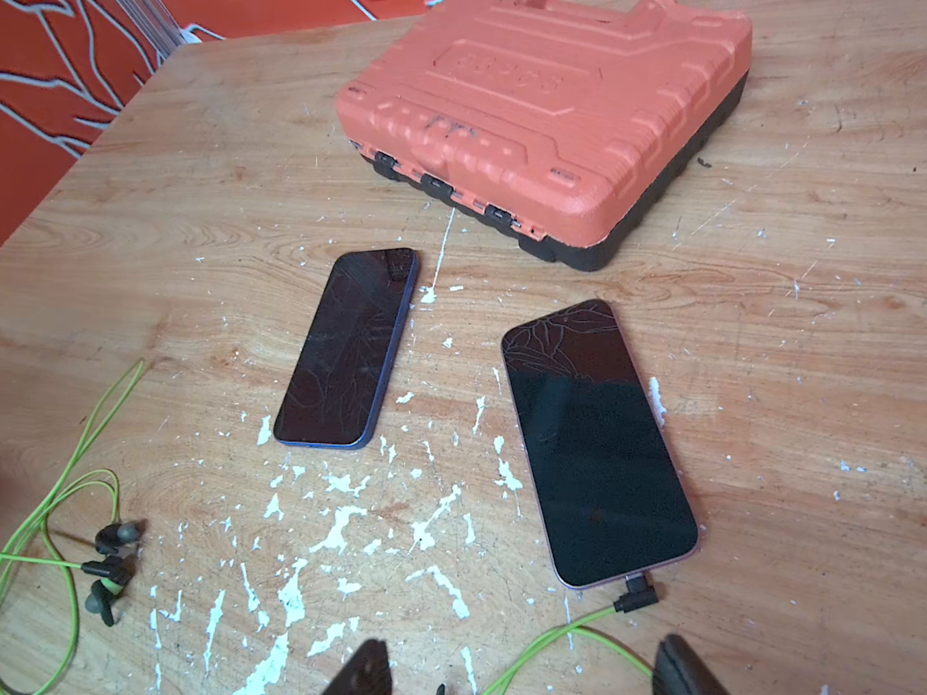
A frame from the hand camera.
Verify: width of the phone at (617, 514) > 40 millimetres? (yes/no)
yes
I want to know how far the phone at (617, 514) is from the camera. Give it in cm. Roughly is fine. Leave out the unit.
23
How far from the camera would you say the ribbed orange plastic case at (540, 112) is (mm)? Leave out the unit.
298
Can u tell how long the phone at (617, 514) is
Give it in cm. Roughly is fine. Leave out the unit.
15
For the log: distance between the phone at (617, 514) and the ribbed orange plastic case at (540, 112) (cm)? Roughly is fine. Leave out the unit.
24
